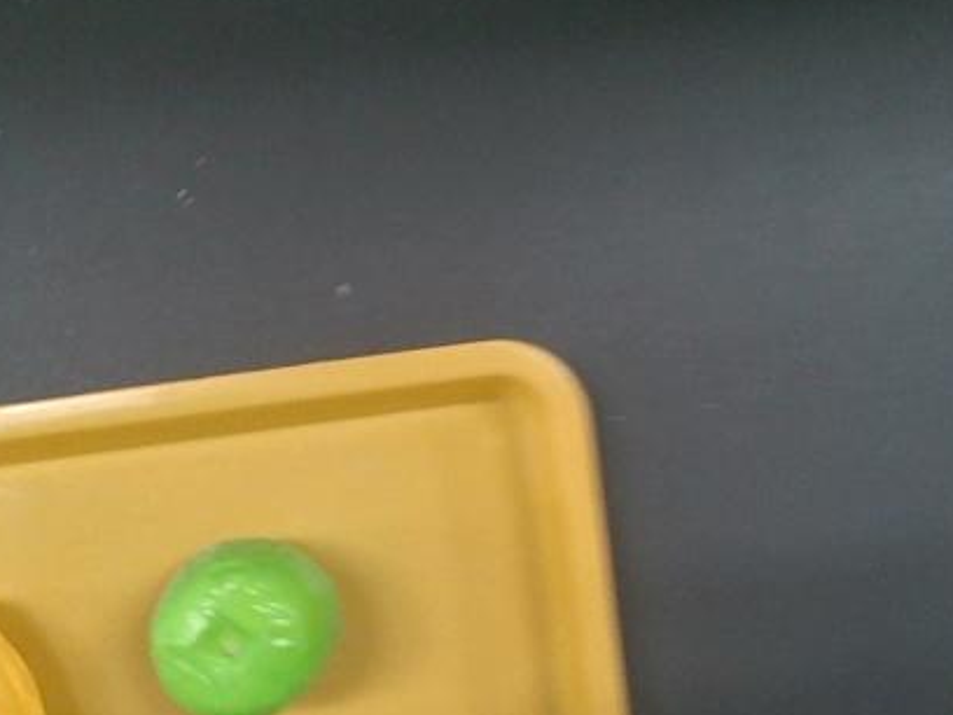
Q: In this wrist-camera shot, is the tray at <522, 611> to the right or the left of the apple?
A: right
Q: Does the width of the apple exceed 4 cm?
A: Yes.
